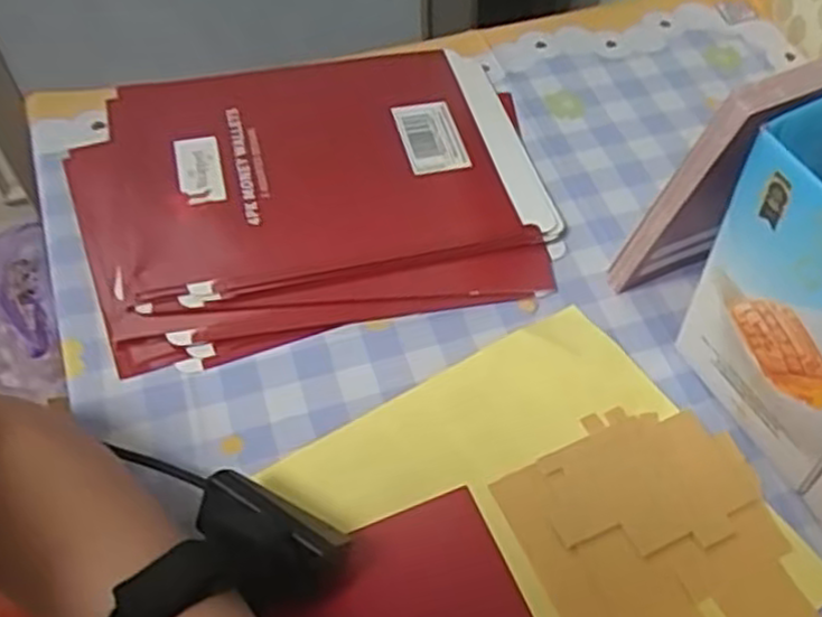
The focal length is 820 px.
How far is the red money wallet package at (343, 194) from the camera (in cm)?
53.0
